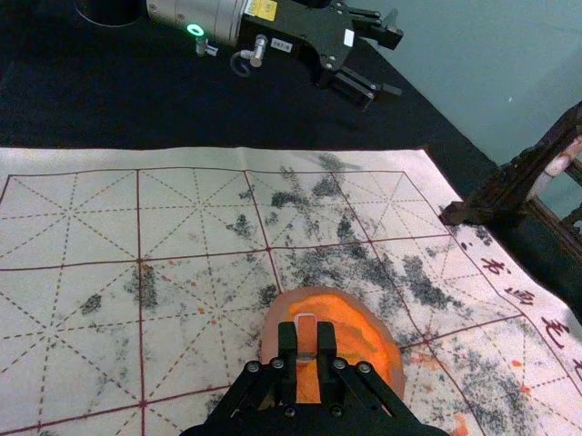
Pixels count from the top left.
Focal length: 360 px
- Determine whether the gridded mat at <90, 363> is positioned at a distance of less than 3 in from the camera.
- no
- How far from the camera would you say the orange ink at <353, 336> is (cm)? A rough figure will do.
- Depth: 24 cm.
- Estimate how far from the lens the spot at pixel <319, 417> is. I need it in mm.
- I'd say 99 mm.
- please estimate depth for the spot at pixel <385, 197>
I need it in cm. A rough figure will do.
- It's about 38 cm away.
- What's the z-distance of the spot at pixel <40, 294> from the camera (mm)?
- Roughly 227 mm.
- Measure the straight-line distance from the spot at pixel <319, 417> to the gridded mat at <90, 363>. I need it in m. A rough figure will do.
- Looks like 0.17 m.
